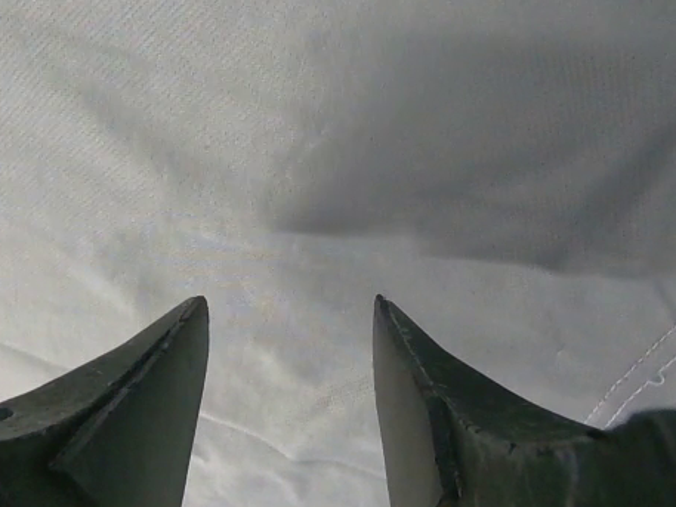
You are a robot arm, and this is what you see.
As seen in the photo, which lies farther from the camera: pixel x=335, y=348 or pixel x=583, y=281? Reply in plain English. Pixel x=335, y=348, it's more distant.
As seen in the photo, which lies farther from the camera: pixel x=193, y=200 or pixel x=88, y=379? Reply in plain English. Pixel x=193, y=200, it's more distant.
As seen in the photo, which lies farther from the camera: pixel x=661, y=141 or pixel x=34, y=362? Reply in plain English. Pixel x=34, y=362, it's more distant.
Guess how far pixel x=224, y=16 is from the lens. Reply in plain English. About 5.4 in from the camera.
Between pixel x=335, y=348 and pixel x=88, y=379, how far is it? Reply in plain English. 4.4 in or so.
